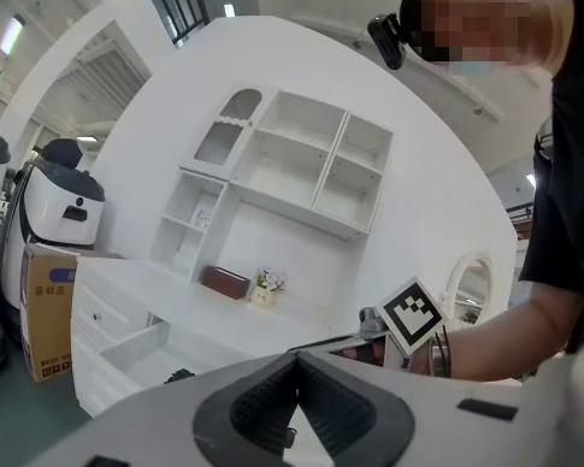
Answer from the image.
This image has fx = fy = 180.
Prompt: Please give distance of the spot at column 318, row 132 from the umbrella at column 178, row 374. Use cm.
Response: 136.5 cm.

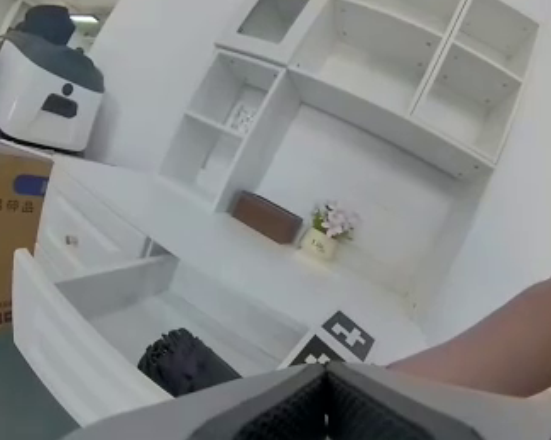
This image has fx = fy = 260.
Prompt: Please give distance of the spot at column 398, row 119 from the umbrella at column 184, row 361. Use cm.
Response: 77.1 cm.

